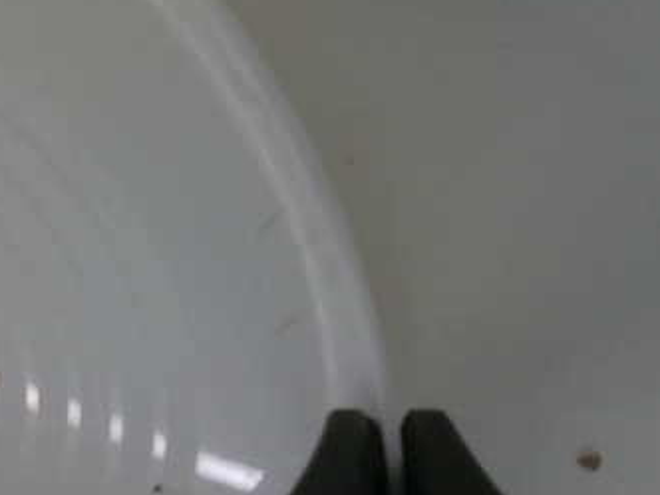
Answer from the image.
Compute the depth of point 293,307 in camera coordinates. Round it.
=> 5 inches
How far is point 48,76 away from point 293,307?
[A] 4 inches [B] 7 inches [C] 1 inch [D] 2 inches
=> D
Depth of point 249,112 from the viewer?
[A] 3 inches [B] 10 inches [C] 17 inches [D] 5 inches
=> D
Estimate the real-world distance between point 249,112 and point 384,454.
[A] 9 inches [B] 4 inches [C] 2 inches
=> C
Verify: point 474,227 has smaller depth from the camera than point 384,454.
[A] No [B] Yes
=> A
